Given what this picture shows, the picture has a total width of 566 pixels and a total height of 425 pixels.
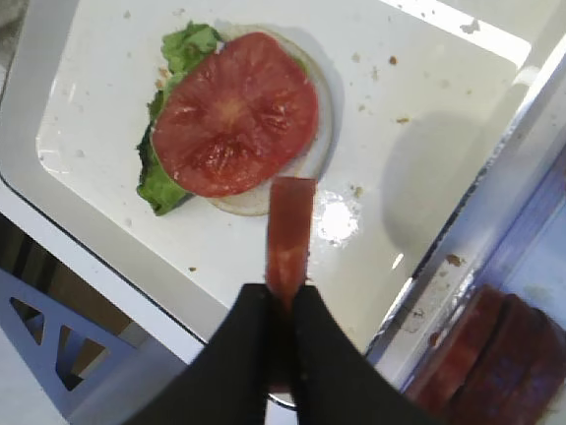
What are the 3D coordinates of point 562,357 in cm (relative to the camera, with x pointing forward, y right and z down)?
(16.6, 9.4, 4.9)

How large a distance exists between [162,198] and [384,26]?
5.62 inches

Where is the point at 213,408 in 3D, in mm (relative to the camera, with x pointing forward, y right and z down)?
(71, -10, 28)

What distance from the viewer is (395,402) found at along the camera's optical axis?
0.07m

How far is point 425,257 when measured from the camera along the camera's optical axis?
0.20m

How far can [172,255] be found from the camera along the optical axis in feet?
0.93

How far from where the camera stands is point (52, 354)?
50.4cm

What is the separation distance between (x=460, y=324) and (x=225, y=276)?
0.443 ft

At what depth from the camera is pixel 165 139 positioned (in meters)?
0.23

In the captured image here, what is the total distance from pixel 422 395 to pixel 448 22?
0.15m

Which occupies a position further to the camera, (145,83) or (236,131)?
(145,83)

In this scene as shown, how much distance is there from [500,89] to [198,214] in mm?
165

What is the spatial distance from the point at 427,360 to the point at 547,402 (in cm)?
4.2

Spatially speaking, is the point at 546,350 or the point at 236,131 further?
the point at 236,131

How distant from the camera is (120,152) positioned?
0.29m

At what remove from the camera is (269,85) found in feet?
0.70

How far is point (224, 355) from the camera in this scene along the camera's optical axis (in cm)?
8.6

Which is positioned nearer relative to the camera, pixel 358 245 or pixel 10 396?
pixel 358 245

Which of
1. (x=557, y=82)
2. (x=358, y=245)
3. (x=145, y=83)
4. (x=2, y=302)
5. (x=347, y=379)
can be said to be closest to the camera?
(x=347, y=379)

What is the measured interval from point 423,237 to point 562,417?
87mm

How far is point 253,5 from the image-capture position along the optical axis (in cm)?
23.8

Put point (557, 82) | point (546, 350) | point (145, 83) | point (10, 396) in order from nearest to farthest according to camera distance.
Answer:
point (546, 350) < point (557, 82) < point (145, 83) < point (10, 396)

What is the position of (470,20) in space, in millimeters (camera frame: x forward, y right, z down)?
(203, 79, -82)
